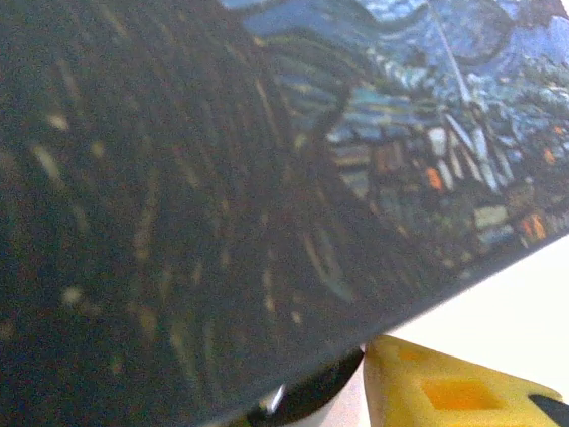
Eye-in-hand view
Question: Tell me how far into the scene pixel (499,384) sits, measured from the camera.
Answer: 66 millimetres.

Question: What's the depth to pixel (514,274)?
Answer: 192 millimetres.

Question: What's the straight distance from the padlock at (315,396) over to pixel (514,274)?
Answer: 150 millimetres.

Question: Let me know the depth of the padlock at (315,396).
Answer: 87 millimetres.

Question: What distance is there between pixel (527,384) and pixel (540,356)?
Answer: 146 millimetres.

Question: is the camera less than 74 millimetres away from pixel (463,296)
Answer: Nope.

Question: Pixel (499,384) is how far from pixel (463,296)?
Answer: 106 millimetres.

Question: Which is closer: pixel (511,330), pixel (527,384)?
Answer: Pixel (527,384).

